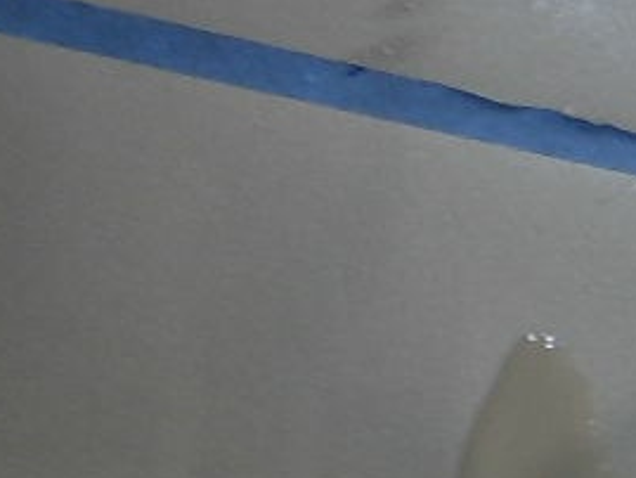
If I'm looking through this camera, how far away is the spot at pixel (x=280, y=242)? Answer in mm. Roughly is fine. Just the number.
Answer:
220
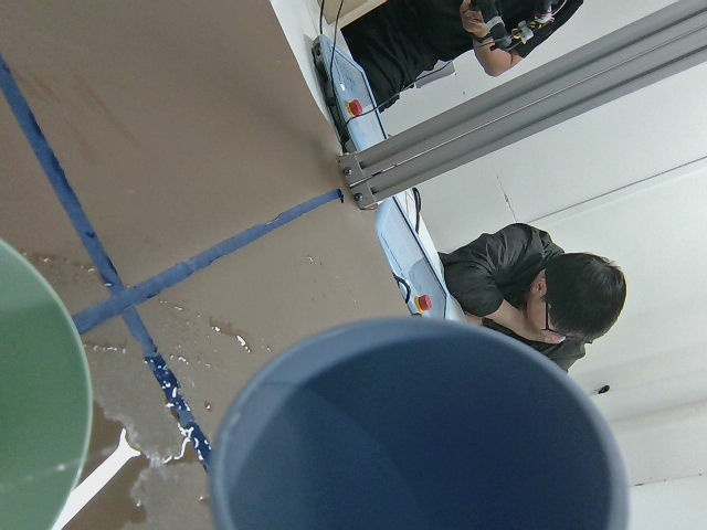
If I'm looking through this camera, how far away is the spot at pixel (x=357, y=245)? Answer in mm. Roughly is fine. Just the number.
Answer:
571
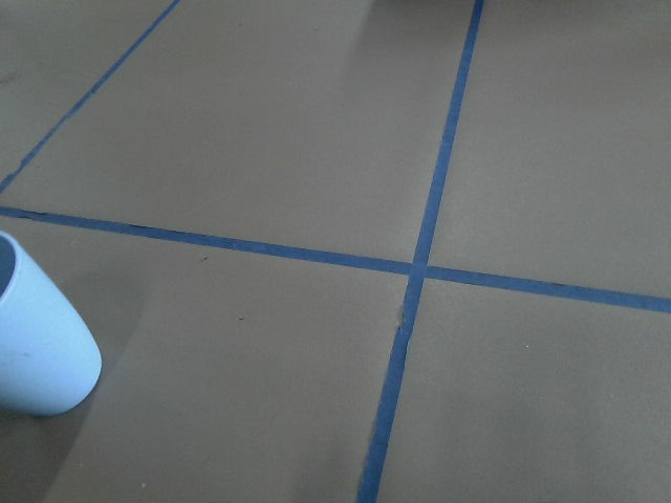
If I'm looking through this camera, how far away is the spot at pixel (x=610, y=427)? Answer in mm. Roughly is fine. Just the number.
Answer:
256
